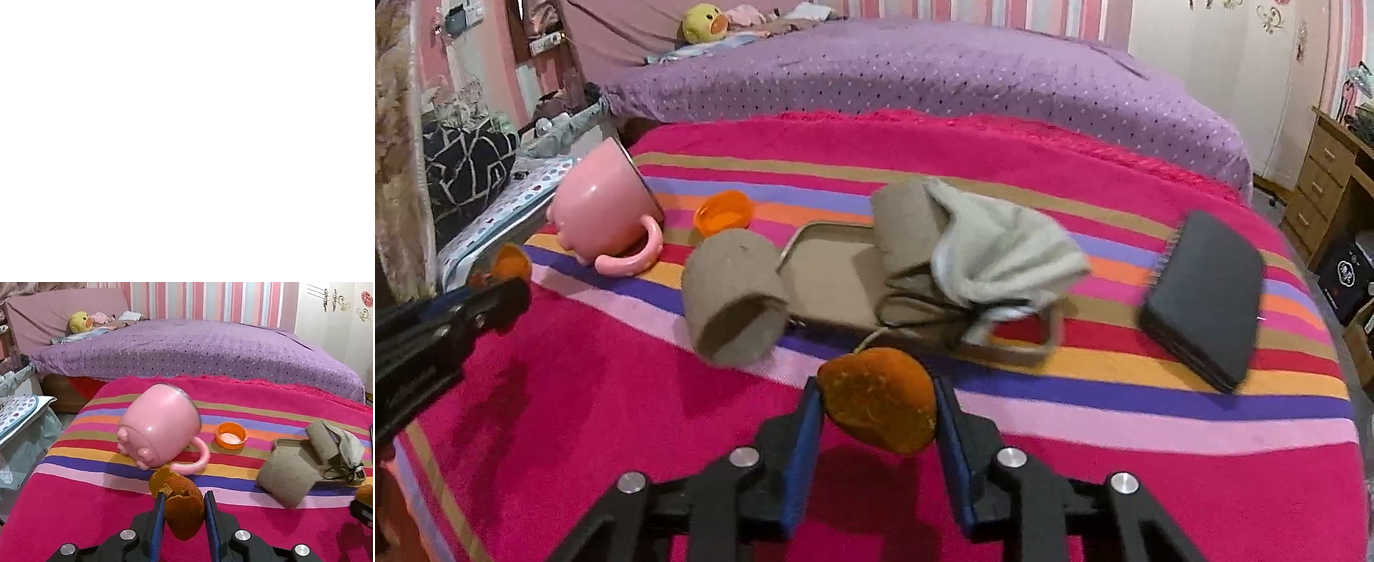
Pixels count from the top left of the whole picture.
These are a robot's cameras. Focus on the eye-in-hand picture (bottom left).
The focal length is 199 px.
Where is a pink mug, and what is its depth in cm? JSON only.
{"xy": [160, 428], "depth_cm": 18.5}
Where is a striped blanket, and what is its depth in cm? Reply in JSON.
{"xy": [88, 518], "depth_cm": 16.5}
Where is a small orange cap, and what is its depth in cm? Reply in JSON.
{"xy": [231, 434], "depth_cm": 25.7}
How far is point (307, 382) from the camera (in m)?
0.81
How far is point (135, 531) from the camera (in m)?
0.08
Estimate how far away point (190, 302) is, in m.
2.19
